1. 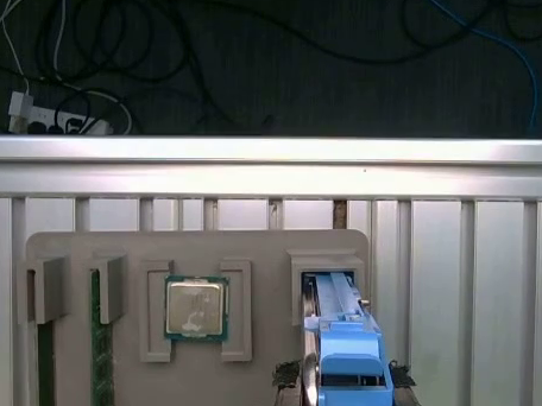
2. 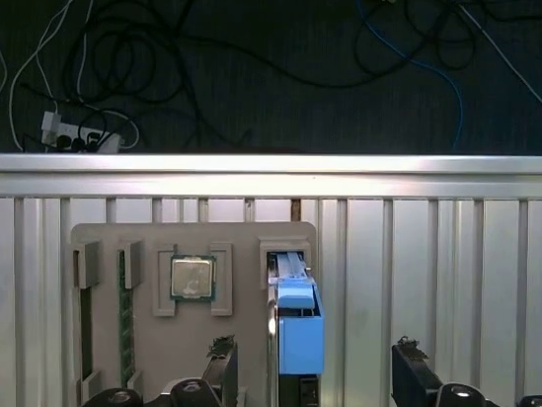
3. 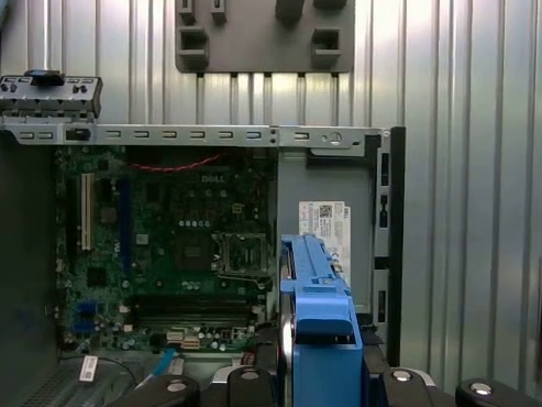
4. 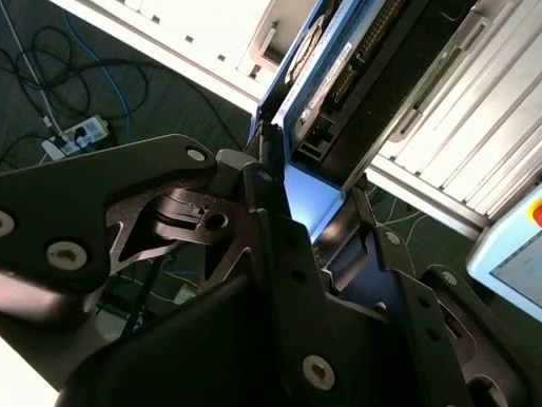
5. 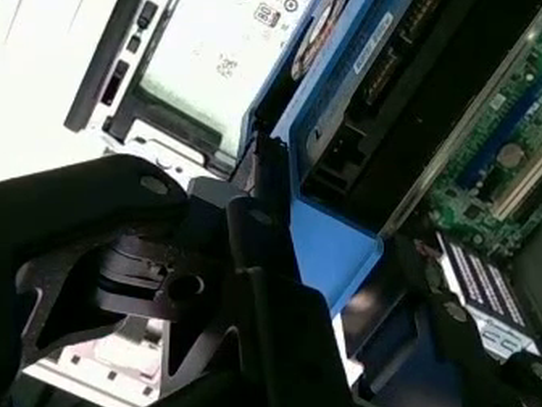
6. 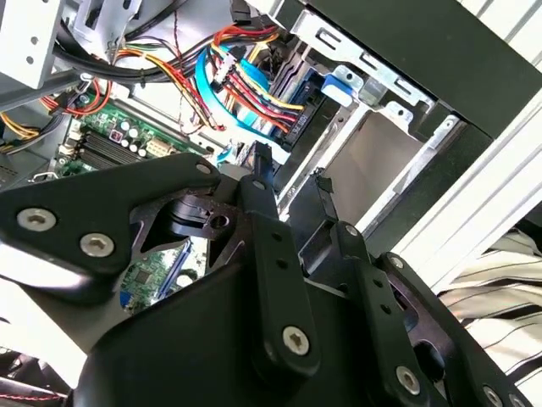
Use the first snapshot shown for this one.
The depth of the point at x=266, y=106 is 1094 mm.
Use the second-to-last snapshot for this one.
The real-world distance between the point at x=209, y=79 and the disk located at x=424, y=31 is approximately 228 mm.
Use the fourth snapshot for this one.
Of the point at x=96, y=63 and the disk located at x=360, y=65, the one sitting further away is the point at x=96, y=63.
